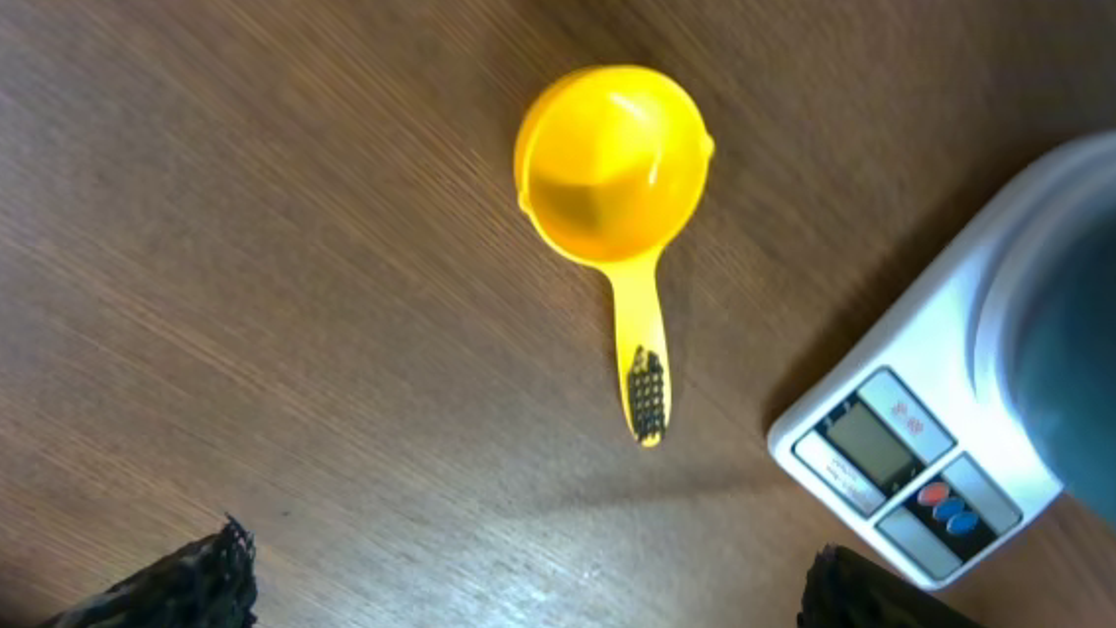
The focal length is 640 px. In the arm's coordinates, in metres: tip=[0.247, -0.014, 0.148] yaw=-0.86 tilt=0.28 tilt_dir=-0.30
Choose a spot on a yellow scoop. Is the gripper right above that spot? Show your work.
Yellow scoop: at (615, 144)
Going straight down, the gripper lands at: (438, 312)
Gap right in the picture ≈ 0.066 m
Gap up in the picture ≈ 0.062 m
Picture right, in the arm's axes = (cos(yaw), sin(yaw)) = (cos(-0.86), sin(-0.86)) = (0.652, -0.758)
Picture up, in the arm's axes = (-sin(yaw), cos(yaw)) = (0.758, 0.652)
Move = gap right × picture right + gap up × picture up = 0.066 × (0.652, -0.758) + 0.062 × (0.758, 0.652) = (0.090, -0.010) m
Goal = tip + move = (0.247, -0.014) + (0.090, -0.010) = (0.337, -0.024) m
Length of the move = √(0.090² + (-0.010)²) = 0.091 m
Lined up (within 0.02 m)? 0.091 ≥ 0.02, so no
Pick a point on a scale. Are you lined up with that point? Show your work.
Scale: at (900, 439)
Going straight down, the gripper lands at: (438, 312)
Gap right in the picture ≈ 0.206 m
Gap up in the picture ≈ -0.065 m
Picture right, in the arm's axes = (cos(yaw), sin(yaw)) = (cos(-0.86), sin(-0.86)) = (0.652, -0.758)
Picture up, in the arm's axes = (-sin(yaw), cos(yaw)) = (0.758, 0.652)
Move = gap right × picture right + gap up × picture up = 0.206 × (0.652, -0.758) + (-0.065) × (0.758, 0.652) = (0.085, -0.199) m
Goal = tip + move = (0.247, -0.014) + (0.085, -0.199) = (0.332, -0.213) m
Length of the move = √(0.085² + (-0.199)²) = 0.216 m
Lined up (within 0.02 m)? 0.216 ≥ 0.02, so no
